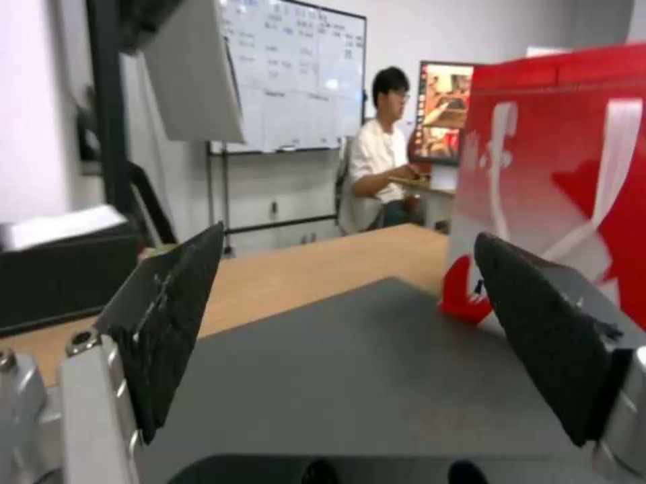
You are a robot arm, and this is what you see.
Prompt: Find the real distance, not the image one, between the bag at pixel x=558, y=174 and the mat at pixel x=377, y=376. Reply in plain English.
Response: The bag at pixel x=558, y=174 and the mat at pixel x=377, y=376 are 0.259 meters apart.

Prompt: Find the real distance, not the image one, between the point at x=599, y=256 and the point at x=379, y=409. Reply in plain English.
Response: The point at x=599, y=256 and the point at x=379, y=409 are 0.261 meters apart.

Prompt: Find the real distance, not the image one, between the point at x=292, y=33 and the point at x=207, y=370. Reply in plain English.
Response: The point at x=292, y=33 and the point at x=207, y=370 are 2.786 meters apart.

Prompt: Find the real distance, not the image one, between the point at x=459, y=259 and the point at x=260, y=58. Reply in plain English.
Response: The point at x=459, y=259 and the point at x=260, y=58 are 2.546 meters apart.

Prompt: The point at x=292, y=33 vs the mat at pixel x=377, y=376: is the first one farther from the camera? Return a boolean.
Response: True

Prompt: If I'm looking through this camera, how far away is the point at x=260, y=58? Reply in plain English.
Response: The point at x=260, y=58 sits 2.631 meters from the camera.

